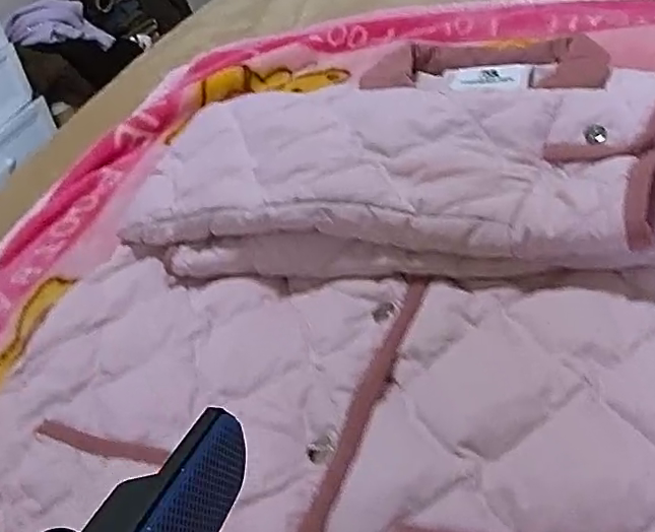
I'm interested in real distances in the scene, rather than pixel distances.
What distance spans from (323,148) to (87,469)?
0.860 ft

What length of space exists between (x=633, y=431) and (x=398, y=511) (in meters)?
0.107

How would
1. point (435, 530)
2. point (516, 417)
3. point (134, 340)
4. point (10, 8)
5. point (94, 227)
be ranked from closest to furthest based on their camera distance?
point (435, 530) < point (516, 417) < point (134, 340) < point (94, 227) < point (10, 8)

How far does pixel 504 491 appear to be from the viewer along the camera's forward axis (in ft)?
0.793

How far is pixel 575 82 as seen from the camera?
491 millimetres

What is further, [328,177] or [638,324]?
[328,177]

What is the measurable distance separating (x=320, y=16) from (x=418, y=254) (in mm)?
811

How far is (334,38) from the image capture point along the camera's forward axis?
2.699ft

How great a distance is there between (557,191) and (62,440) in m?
0.334

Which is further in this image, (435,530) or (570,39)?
(570,39)

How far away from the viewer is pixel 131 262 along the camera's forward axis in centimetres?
50.2

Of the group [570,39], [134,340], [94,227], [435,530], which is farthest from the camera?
[94,227]

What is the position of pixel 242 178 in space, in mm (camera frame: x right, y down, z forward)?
(-65, -64, 461)

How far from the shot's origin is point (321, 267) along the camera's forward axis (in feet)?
1.334

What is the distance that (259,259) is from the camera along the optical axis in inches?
16.85

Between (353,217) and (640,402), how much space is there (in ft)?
0.662

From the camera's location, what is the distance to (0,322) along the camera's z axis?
1.815 feet

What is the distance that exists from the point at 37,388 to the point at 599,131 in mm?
420

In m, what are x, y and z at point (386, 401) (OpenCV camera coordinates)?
(0.028, 0.068, 0.308)

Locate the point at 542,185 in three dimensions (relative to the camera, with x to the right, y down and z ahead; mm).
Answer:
(124, -47, 345)

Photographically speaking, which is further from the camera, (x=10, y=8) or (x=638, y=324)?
(x=10, y=8)

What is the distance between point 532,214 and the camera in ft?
1.085

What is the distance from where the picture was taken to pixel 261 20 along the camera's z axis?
1.163 metres
